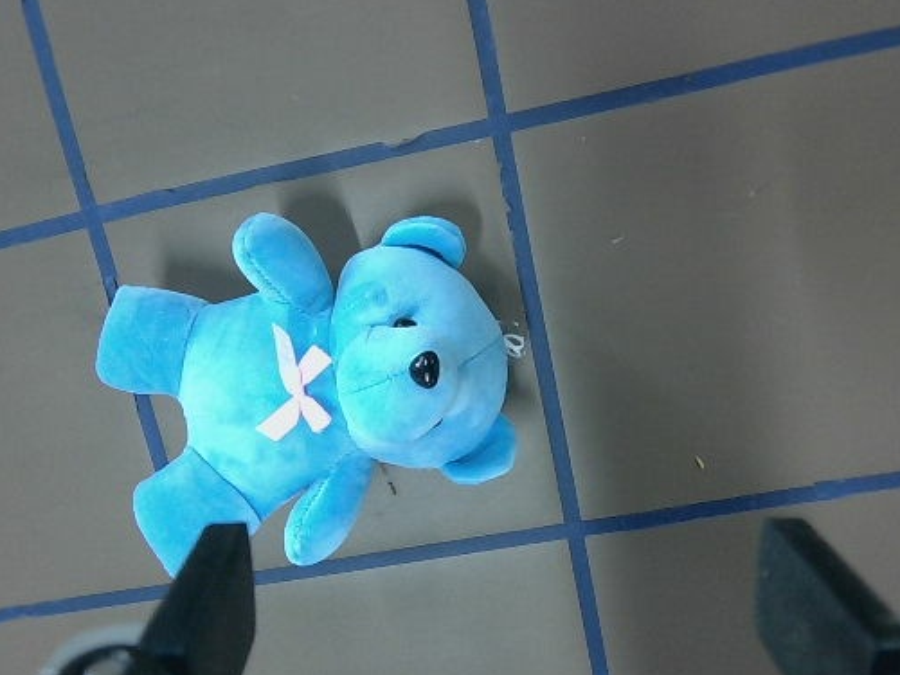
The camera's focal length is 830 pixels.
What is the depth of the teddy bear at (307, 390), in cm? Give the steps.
Physical size ≈ 15.2 cm
Endpoints: (234, 236), (361, 503)
Size in pixels = √((361 − 234)² + (503 − 236)²) = 296 px
Distance from the camera = focal length × physical size / size in pixels = 830 × 15.2 / 296 = 42.6 cm
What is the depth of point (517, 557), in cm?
48.3
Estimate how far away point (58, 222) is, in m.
0.48
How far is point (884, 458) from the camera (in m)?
0.46
